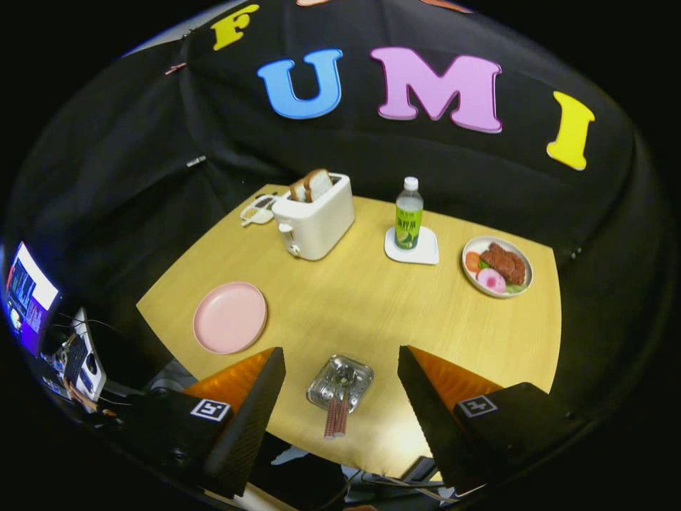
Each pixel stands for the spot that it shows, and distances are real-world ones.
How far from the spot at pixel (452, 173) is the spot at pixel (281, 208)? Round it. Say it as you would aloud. fifty-one centimetres
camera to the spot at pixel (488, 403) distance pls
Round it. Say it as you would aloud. six centimetres
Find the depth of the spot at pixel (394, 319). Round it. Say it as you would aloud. forty-five centimetres
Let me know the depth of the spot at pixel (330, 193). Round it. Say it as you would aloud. fifty-six centimetres
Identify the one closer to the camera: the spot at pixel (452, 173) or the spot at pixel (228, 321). the spot at pixel (228, 321)
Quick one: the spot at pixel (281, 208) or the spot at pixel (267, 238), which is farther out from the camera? the spot at pixel (267, 238)
